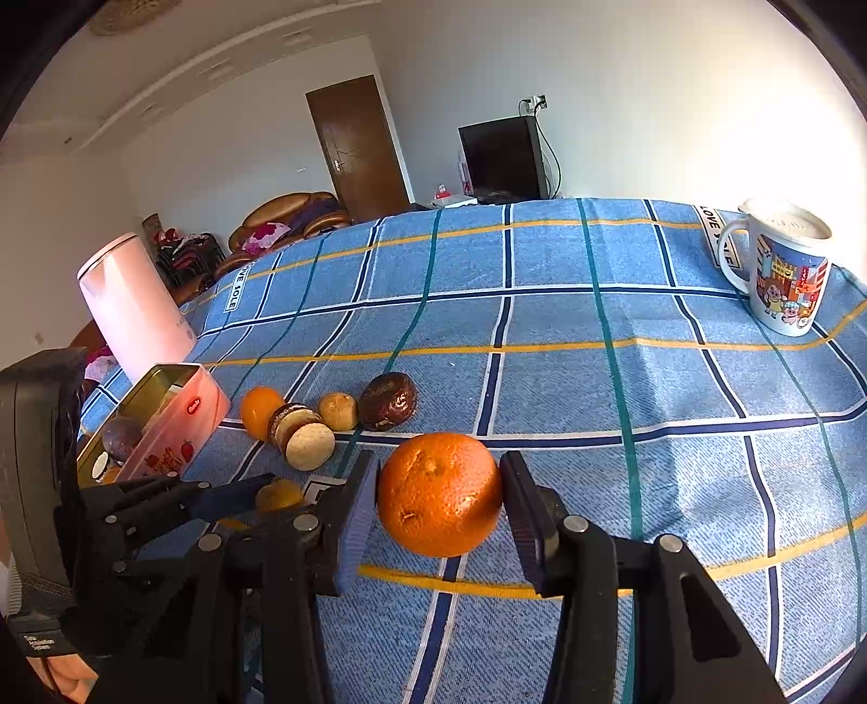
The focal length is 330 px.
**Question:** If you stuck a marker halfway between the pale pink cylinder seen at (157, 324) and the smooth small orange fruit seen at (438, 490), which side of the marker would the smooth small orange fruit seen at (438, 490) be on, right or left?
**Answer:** right

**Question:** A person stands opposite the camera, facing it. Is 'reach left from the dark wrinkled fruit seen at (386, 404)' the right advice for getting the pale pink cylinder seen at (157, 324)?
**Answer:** no

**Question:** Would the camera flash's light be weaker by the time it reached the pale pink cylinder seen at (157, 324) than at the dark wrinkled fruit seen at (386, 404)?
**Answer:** yes

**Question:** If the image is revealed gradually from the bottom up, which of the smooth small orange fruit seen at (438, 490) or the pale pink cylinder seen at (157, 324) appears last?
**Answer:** the pale pink cylinder

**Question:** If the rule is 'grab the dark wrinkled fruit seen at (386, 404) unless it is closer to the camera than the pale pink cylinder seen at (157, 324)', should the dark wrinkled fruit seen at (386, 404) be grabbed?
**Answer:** no

